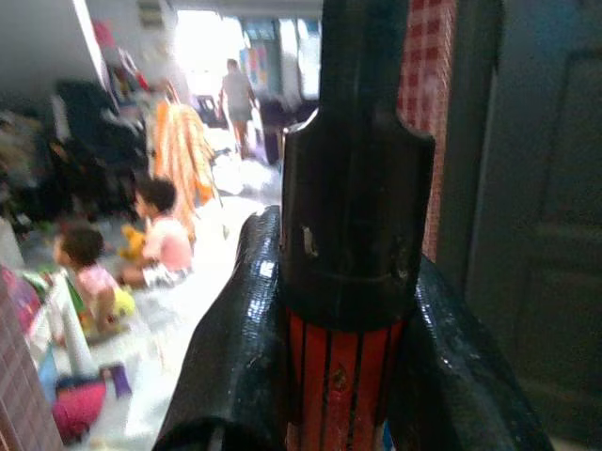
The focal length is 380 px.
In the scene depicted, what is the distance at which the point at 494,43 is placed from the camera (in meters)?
0.75

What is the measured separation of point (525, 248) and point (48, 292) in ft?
4.18

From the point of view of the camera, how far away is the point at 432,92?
81.1 cm

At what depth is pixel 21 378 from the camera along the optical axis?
2.397 feet

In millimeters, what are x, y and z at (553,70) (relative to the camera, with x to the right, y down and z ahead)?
(491, -301, 742)

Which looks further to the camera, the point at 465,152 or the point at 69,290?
the point at 69,290

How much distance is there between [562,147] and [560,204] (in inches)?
4.78

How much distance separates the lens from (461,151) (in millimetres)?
823

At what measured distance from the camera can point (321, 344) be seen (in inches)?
2.42

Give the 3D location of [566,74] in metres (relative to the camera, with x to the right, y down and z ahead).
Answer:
(0.513, -0.291, 0.737)

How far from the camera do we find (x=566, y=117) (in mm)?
759

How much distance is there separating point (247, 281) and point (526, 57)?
35.00 inches

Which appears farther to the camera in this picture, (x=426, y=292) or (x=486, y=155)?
(x=486, y=155)

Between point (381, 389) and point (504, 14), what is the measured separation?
0.89 meters

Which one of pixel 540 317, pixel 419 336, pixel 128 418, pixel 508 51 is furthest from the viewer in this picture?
pixel 128 418

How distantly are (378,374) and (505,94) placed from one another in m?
0.88

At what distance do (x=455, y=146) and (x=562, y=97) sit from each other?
21.5 centimetres

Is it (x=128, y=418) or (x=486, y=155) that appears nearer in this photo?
(x=486, y=155)

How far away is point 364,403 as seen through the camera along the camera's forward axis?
67mm

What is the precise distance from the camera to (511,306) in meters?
0.93

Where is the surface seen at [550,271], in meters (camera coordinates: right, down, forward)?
(0.565, 0.106, 0.864)

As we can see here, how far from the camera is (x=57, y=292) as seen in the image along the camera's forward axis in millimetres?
1138

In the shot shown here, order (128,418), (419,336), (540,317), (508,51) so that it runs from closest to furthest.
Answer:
1. (419,336)
2. (508,51)
3. (540,317)
4. (128,418)
